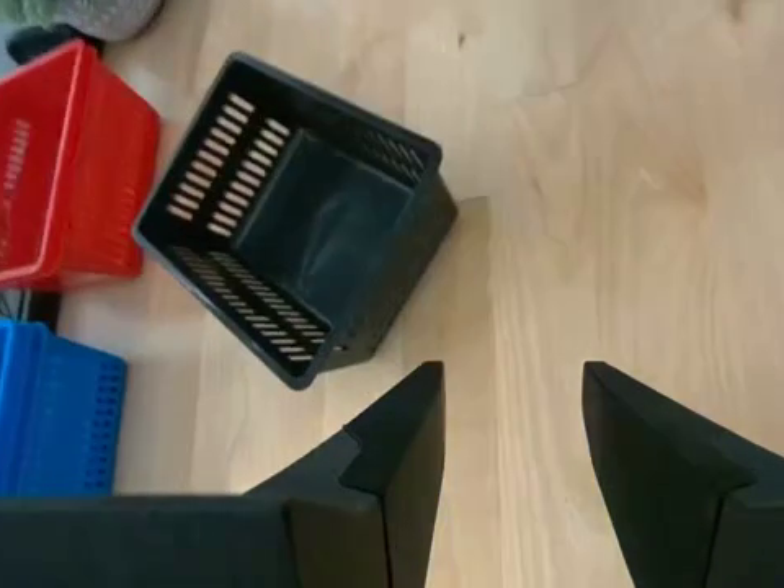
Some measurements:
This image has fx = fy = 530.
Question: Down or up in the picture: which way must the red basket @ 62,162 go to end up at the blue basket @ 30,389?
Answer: down

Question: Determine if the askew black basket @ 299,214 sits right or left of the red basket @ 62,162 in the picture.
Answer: right

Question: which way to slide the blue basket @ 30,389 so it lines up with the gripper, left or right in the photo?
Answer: right

